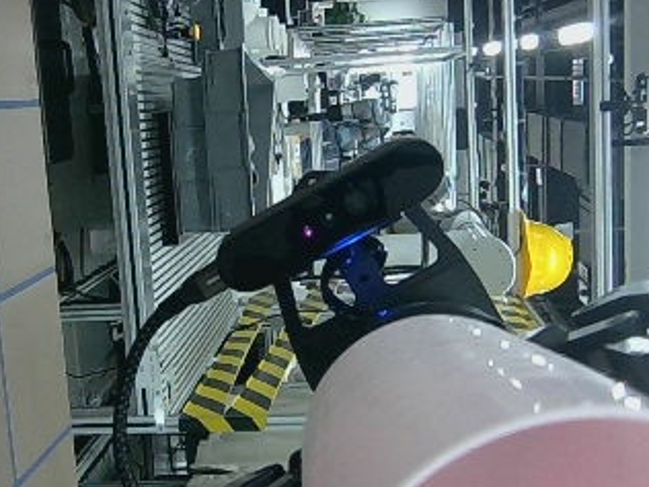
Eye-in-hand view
Tell me the distance from the viewpoint to point (42, 298).
Answer: 130.6 cm
Please compute the straight-line distance between point (25, 214) and point (606, 340).
Answer: 111.5 cm
depth check: point (438, 301) vs point (35, 313), which is farther
Answer: Point (35, 313)
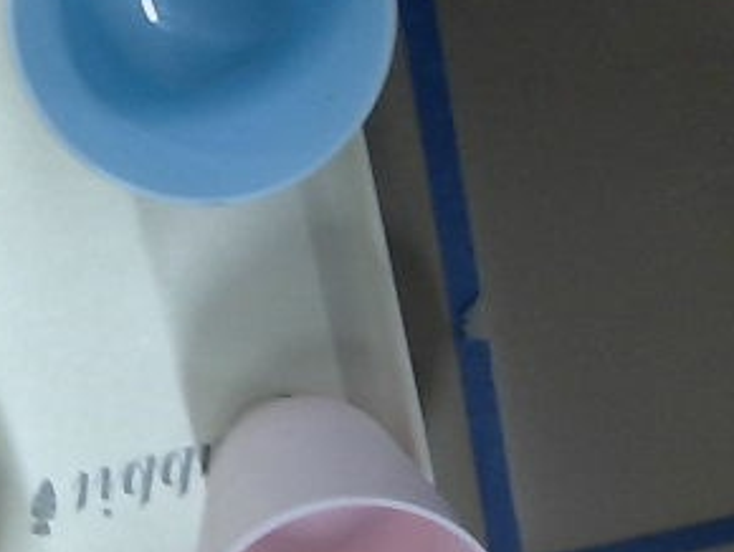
Tell me the distance from the viewpoint to point (158, 327).
Answer: 27.7 cm
Please compute the straight-line distance between point (279, 393) and point (259, 54).
Answer: 8.5 cm
depth check: point (575, 150) vs point (94, 36), which is farther
Answer: Point (575, 150)
